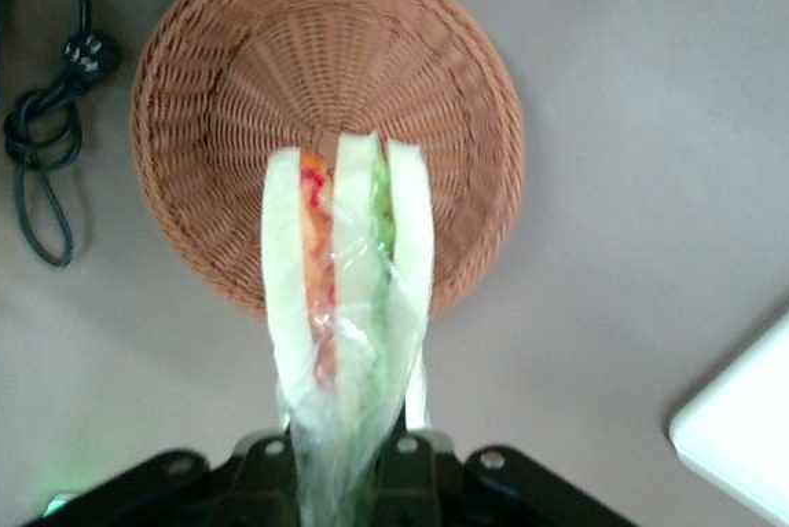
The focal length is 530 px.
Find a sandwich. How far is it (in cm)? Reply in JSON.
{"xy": [347, 267], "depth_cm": 16.8}
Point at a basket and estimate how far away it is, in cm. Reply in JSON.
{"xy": [243, 59], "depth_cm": 41.4}
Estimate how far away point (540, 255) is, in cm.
45.3
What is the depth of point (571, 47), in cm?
40.0
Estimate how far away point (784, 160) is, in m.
0.410
